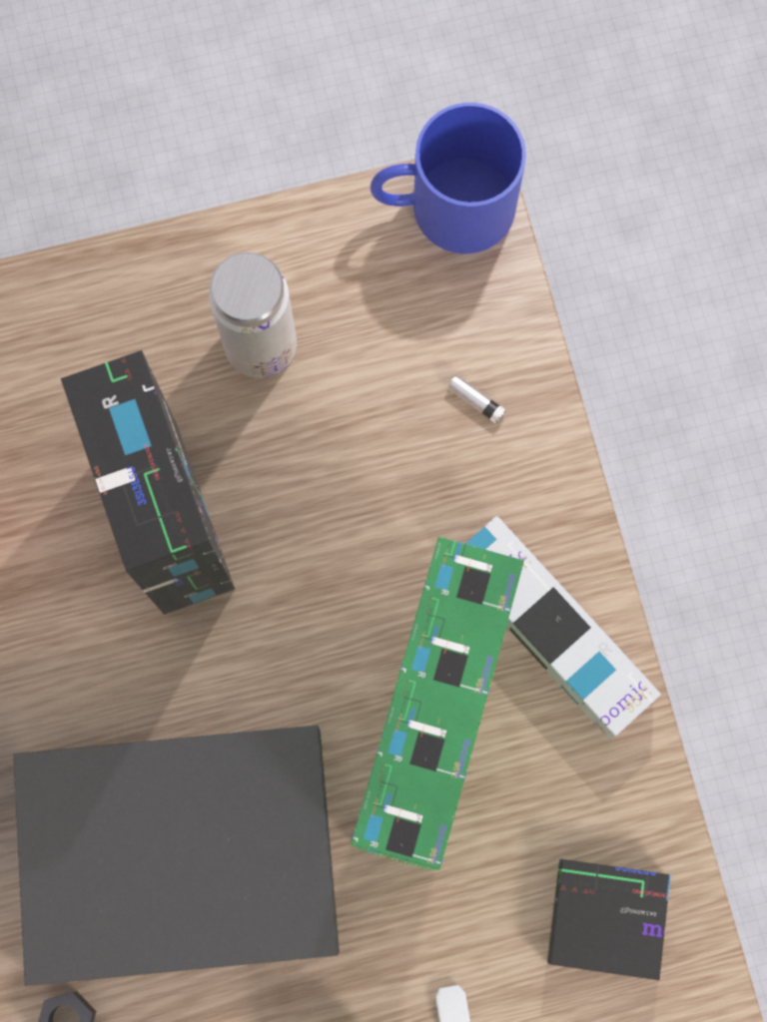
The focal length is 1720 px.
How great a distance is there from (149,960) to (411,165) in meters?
0.649

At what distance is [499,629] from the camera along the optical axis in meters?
1.056

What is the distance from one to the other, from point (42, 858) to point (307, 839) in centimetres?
20.0

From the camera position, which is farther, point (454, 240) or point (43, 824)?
point (454, 240)

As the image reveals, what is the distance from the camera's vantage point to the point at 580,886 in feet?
4.343

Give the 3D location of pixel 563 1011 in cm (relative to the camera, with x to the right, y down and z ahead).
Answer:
(13.9, 38.7, 133.2)

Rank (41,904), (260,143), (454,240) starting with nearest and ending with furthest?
(41,904) → (454,240) → (260,143)

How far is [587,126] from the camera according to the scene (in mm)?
2450

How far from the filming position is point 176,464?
47.46 inches

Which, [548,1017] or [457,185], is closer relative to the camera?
[548,1017]

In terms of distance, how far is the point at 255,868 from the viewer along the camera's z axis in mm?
1296

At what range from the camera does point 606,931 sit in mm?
1317

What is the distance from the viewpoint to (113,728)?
137.7 centimetres

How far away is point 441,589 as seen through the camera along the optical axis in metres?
1.061

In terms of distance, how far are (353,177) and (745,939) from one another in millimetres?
1228

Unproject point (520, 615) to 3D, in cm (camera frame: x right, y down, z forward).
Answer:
(10.8, 8.2, 135.4)

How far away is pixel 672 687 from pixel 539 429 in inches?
37.30
